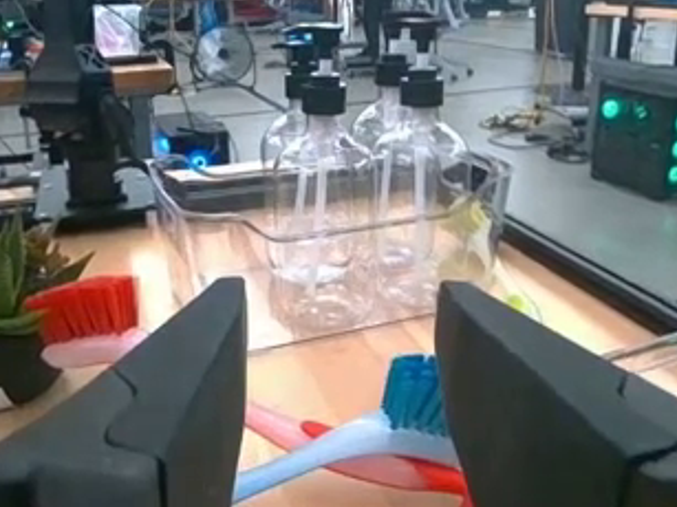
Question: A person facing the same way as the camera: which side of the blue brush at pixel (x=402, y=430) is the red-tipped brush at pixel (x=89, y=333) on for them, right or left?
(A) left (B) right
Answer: (A)

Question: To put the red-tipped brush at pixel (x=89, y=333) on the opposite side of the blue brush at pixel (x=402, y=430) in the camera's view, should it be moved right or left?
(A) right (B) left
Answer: (A)

